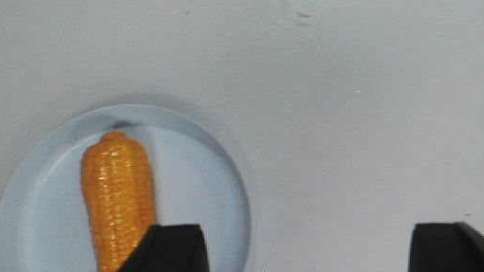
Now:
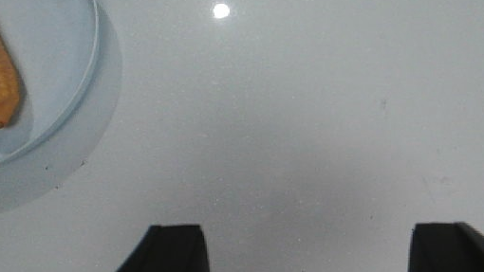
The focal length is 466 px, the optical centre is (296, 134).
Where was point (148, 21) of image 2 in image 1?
[291, 259]
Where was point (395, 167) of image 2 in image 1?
out of view
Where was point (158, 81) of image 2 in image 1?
out of view
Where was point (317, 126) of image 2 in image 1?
out of view
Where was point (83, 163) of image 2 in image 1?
out of view
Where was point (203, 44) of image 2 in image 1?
out of view
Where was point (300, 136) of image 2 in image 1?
out of view
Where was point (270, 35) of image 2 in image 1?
out of view
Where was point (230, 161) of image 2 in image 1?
out of view
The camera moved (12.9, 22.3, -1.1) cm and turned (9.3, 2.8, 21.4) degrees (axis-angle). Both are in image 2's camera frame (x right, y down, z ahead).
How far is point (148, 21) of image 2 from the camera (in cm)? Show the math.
Same point in image 1: (291, 259)
Lens distortion: small
With the camera's turn undone = (291, 259) rotated by (-9.3, -2.8, -21.4) degrees = (331, 340)
Shift in y = 340 - 21 = 319 px
Pixels from centre = 340 - 134 = 206 px
Depth = (focal length * move down - pixels from centre * move ahead) / shift = (466 * 22.3 - 206 * (-1.1)) / 319 = (10391.8 - (-226.6)) / 319 = 10618.4 / 319 = 33.3 cm
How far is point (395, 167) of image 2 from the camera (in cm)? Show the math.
Same point in image 1: out of view, so can't triangulate
Depth ~ 30.1 cm
